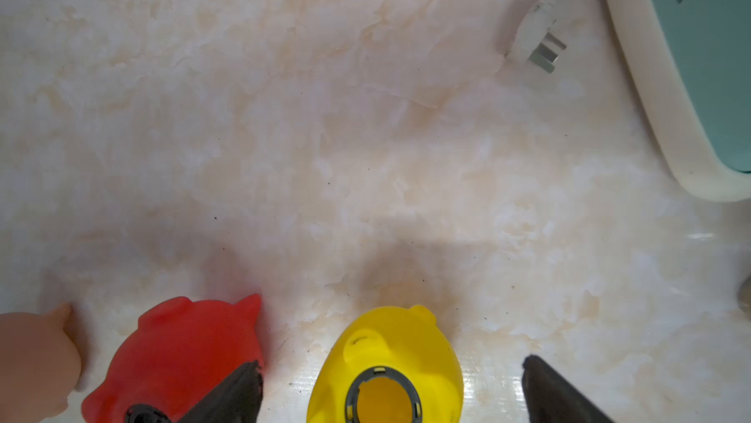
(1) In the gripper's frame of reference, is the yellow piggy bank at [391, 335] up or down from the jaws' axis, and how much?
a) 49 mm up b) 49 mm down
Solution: b)
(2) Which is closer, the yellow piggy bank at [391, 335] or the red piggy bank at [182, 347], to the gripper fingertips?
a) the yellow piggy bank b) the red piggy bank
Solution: a)
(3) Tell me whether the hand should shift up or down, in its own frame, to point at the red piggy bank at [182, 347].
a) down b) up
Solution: a)
